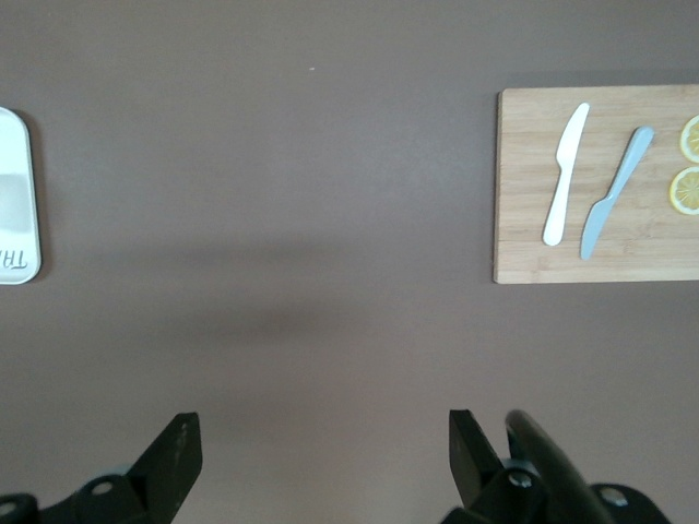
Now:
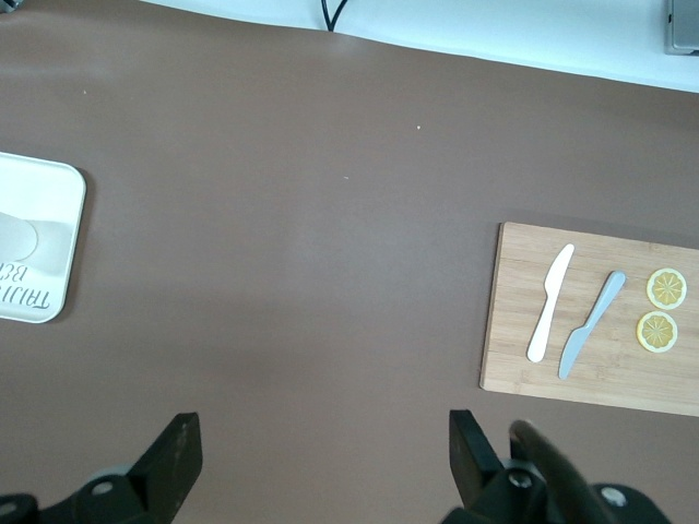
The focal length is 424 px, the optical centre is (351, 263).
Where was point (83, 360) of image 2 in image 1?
[77, 314]
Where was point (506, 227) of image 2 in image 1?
[505, 96]
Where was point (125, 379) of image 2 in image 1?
[122, 327]
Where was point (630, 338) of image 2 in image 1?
[662, 203]
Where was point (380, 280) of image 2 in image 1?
[369, 181]
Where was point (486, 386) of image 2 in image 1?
[500, 280]
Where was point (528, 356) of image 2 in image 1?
[544, 240]
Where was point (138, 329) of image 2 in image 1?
[122, 274]
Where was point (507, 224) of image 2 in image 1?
[506, 92]
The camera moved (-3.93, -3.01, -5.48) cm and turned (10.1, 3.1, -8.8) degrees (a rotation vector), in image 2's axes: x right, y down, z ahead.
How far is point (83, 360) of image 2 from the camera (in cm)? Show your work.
Same point in image 1: (77, 314)
Lens distortion: small
Without the rotation = (77, 314) rotated by (-10.1, -3.1, 8.8) degrees = (24, 347)
Shift in x = 24 - 83 = -59 px
Pixels from centre = 24 - 351 = -327 px
Depth = (focal length · move right - pixels from centre · move ahead) / shift = (424 · (-3.93) - (-327) · (-5.48)) / (-59) = (-1666.32 - 1791.96) / (-59) = -3458.28 / (-59) = 58.6 cm
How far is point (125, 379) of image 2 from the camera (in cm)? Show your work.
Same point in image 1: (122, 327)
Lens distortion: small
Without the rotation = (122, 327) rotated by (-10.1, -3.1, 8.8) degrees = (69, 369)
Shift in x = 69 - 125 = -56 px
Pixels from centre = 69 - 351 = -282 px
Depth = (focal length · move right - pixels from centre · move ahead) / shift = (424 · (-3.93) - (-282) · (-5.48)) / (-56) = (-1666.32 - 1545.36) / (-56) = -3211.68 / (-56) = 57.4 cm
